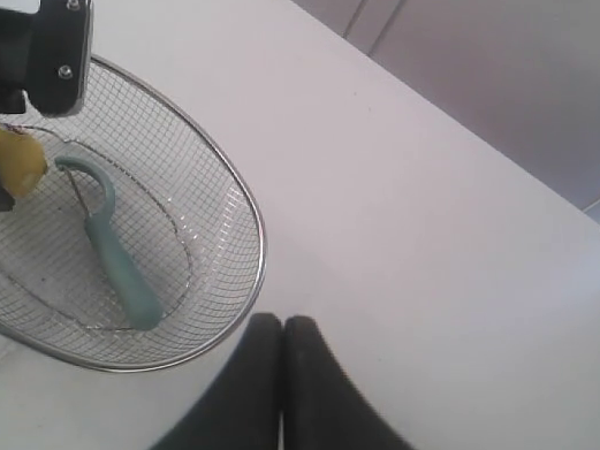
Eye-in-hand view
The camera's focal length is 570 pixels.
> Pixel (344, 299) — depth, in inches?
19.7 in
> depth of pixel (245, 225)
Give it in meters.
0.453 m
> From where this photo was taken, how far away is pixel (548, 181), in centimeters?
104.6 cm
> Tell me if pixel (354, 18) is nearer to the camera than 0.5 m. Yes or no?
no
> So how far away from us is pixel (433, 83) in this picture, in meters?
1.014 m
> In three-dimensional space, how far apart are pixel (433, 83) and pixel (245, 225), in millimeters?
676 mm
